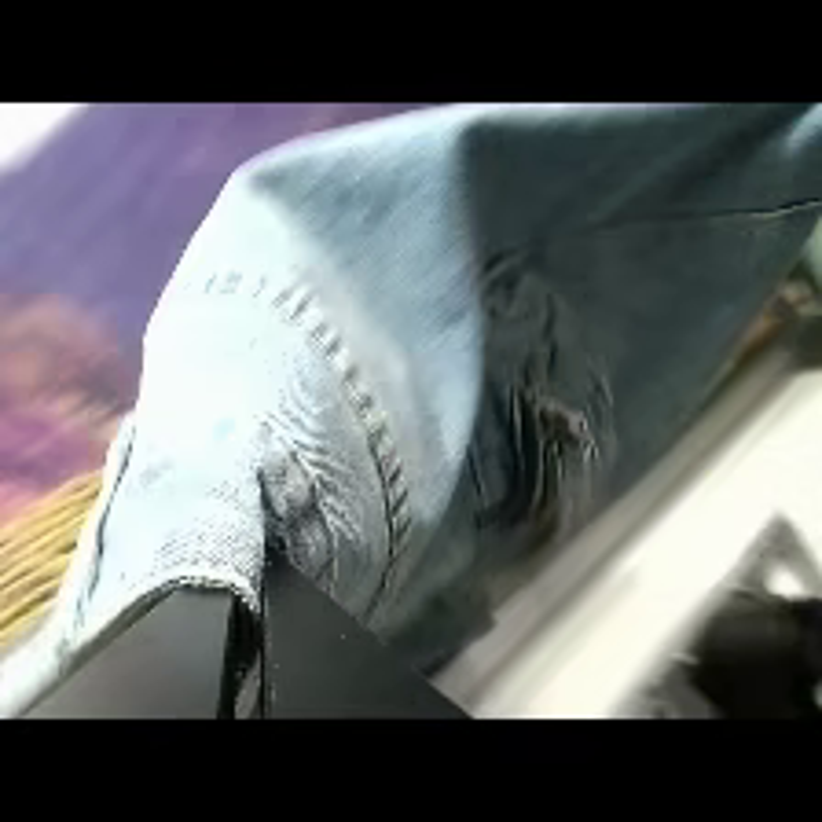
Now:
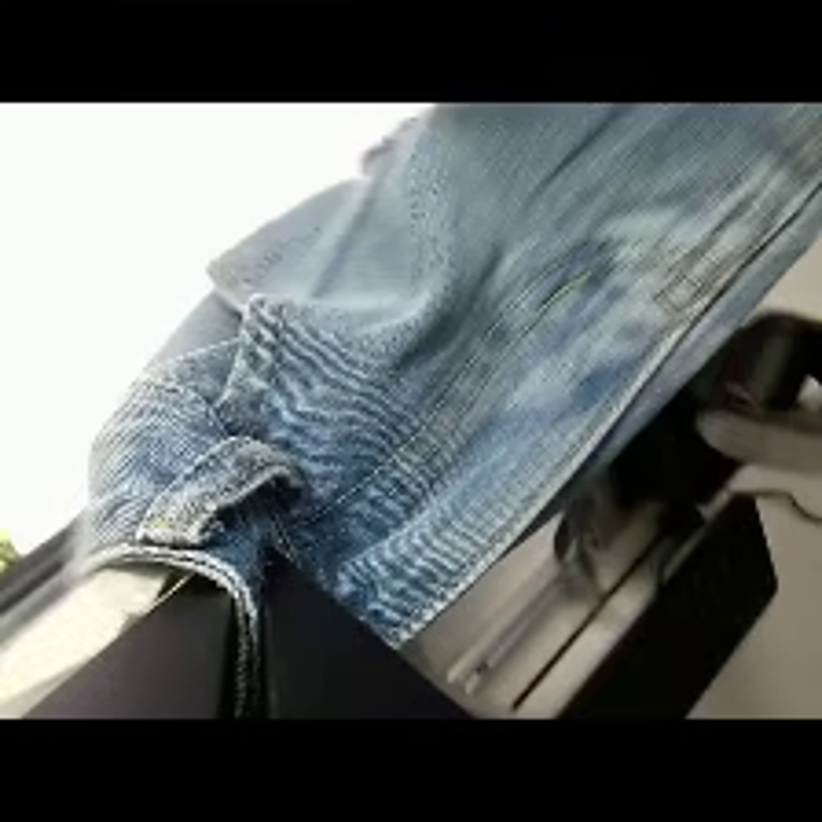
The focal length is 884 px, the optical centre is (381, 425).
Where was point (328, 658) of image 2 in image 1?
on the gripper
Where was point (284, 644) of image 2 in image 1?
on the gripper
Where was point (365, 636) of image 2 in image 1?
on the gripper
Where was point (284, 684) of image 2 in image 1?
on the gripper
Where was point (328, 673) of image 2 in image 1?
on the gripper
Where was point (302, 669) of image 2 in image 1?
on the gripper
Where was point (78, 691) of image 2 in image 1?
on the gripper
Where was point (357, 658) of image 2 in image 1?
on the gripper
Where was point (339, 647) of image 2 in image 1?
on the gripper
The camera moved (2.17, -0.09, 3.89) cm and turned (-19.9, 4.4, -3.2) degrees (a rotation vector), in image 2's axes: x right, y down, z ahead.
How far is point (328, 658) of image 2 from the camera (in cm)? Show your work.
Match in image 1: it moves with the camera, so can't triangulate
Depth by eye ≈ 11.3 cm
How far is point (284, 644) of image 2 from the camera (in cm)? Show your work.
Match in image 1: it moves with the camera, so can't triangulate
Depth by eye ≈ 11.9 cm
